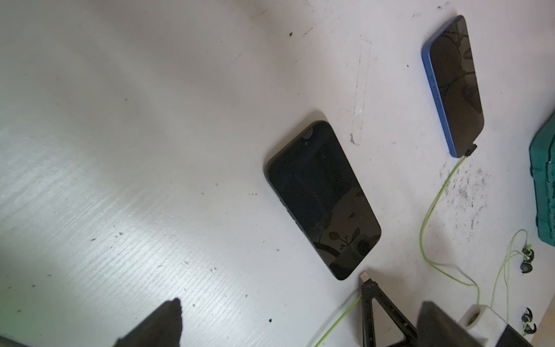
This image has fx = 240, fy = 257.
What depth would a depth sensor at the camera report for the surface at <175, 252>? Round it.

18 cm.

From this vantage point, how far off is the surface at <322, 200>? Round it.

22 cm from the camera.

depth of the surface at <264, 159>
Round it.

Close to 20 cm.

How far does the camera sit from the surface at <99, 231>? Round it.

Its depth is about 16 cm.

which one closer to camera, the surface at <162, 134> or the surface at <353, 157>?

The surface at <162, 134> is nearer.

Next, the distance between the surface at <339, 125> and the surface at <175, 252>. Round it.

About 17 cm apart.

